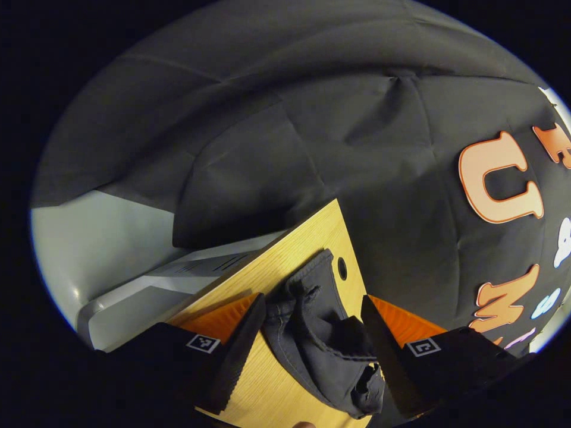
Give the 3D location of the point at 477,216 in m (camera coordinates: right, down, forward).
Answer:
(0.615, 0.006, 0.381)

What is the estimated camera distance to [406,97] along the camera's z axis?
1.304ft

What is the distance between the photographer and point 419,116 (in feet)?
1.365

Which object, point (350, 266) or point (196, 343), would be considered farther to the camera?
point (350, 266)

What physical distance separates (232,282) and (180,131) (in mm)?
469

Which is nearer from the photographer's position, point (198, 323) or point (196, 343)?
point (196, 343)

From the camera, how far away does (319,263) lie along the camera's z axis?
0.275m

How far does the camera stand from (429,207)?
0.491 m

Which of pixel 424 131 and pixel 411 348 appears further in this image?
pixel 424 131

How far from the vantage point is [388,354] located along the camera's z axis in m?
0.063

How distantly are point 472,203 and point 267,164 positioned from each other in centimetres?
70.4

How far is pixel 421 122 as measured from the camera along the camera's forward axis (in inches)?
16.79

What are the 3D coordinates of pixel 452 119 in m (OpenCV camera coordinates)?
(0.528, -0.370, 0.363)

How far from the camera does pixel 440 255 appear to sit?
45.9cm

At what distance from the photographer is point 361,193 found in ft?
1.938

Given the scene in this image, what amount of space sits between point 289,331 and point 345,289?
30.7 cm

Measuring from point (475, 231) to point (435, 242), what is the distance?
0.523ft

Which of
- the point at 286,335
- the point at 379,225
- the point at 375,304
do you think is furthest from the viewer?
the point at 379,225

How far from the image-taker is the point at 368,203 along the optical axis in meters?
0.588

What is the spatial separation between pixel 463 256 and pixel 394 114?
58.2 centimetres

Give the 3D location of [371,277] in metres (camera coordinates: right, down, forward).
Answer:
(0.308, 0.269, 0.609)

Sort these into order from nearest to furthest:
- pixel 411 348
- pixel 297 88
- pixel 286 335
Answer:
pixel 411 348
pixel 286 335
pixel 297 88

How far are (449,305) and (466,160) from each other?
594 mm
